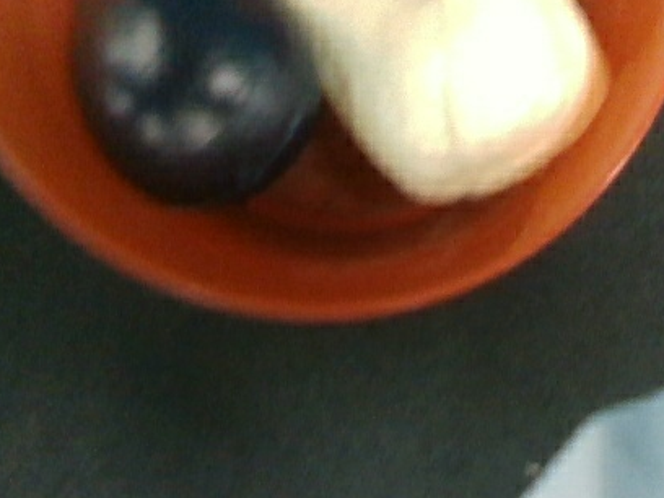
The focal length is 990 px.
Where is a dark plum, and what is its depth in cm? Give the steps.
Location: (192, 67)
Opposite edges: (93, 131), (281, 3)
Size in the image = √((281 − 93)² + (131 − 3)²) = 227 px
Actual size ≈ 3.9 cm
Depth = focal length × actual size ÷ size in the image = 990 × 3.9 ÷ 227 = 17.0 cm
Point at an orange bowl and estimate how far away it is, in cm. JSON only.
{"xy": [331, 246], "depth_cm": 19.4}
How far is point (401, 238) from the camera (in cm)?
19.3
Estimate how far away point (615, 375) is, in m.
0.20
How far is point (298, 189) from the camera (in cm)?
19.9
